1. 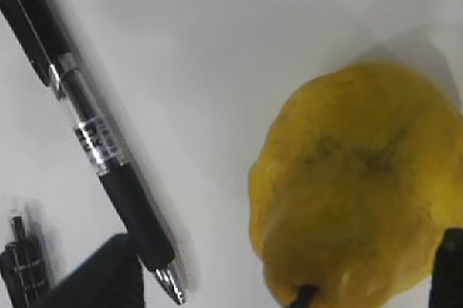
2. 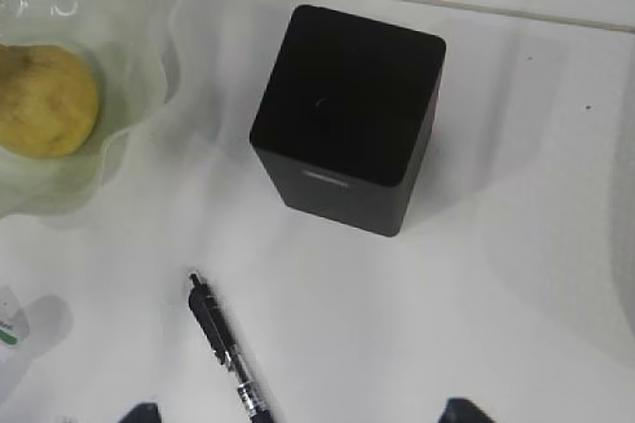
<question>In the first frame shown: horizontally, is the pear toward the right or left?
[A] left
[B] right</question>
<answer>B</answer>
